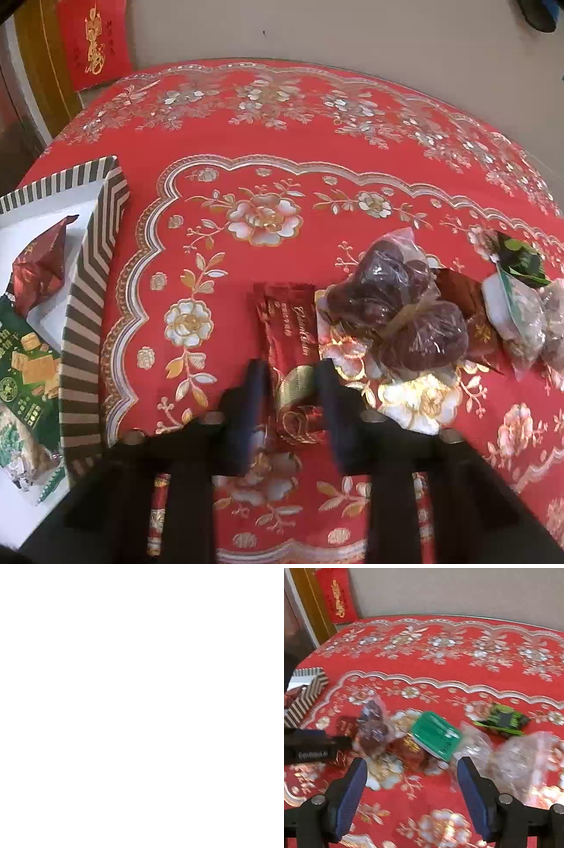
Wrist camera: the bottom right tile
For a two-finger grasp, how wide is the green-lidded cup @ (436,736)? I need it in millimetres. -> 54 millimetres
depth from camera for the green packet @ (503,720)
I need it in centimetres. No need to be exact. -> 21 centimetres
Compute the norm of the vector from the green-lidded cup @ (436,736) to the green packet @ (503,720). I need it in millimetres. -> 85 millimetres
